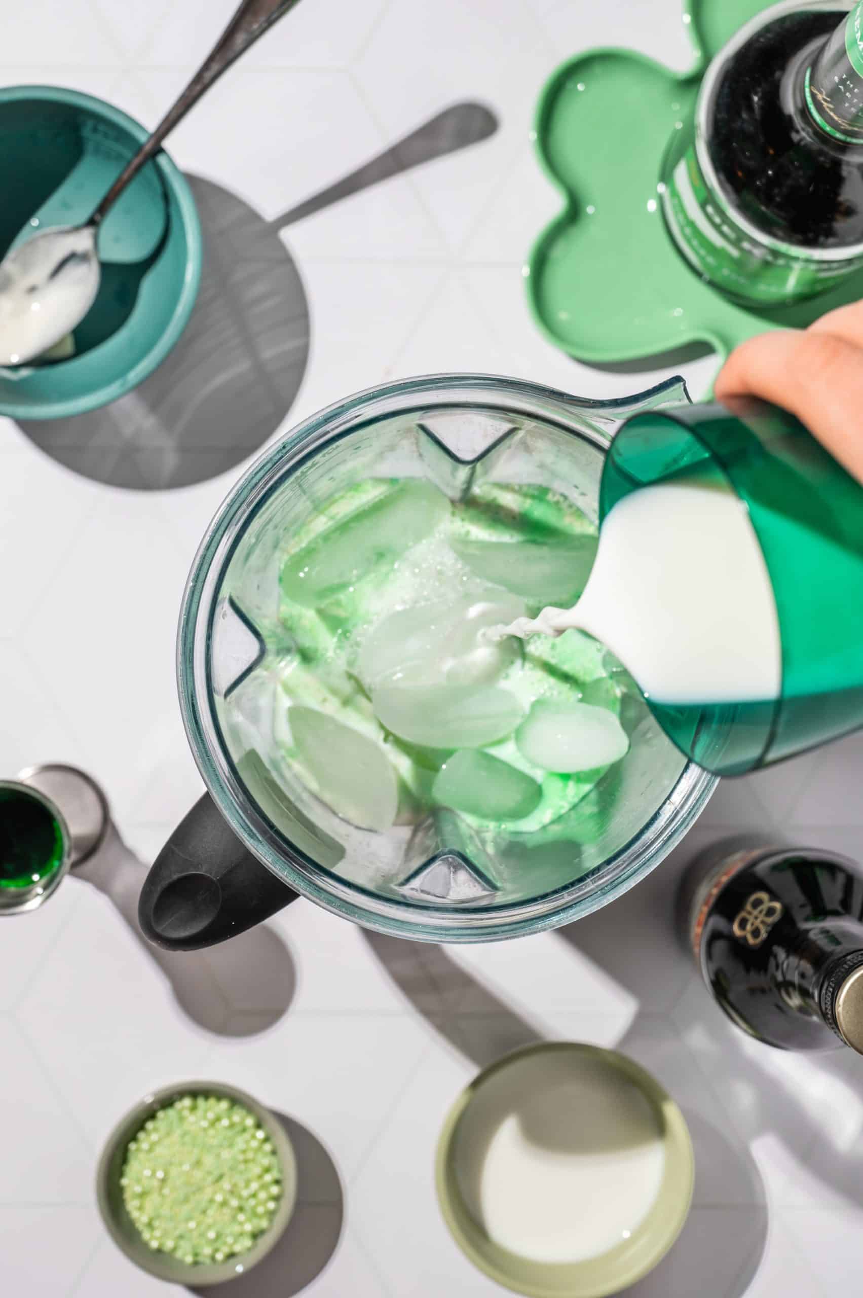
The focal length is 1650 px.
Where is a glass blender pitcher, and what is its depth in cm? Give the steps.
Position in the image: (252, 652)
Edges: (357, 921), (447, 375)
Size in the image = √((447 − 357)² + (921 − 375)²) = 553 px
Physical size ≈ 15.5 cm
Depth = focal length × physical size / size in the image = 1650 × 15.5 / 553 = 46.2 cm
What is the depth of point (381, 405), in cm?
45.9
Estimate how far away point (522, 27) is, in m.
0.531
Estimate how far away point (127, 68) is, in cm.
52.9
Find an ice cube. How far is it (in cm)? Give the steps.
Position in the image: (439, 643)
Edges: (357, 661), (522, 610)
Size in the image = √((522 − 357)² + (661 − 610)²) = 173 px
Physical size ≈ 5.0 cm
Depth = focal length × physical size / size in the image = 1650 × 5.0 / 173 = 47.7 cm
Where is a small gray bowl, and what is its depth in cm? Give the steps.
Position in the image: (130, 1229)
Edges: (127, 1255), (262, 1107)
Size in the image = √((262 − 127)² + (1255 − 1107)²) = 200 px
Physical size ≈ 6.3 cm
Depth = focal length × physical size / size in the image = 1650 × 6.3 / 200 = 52.0 cm
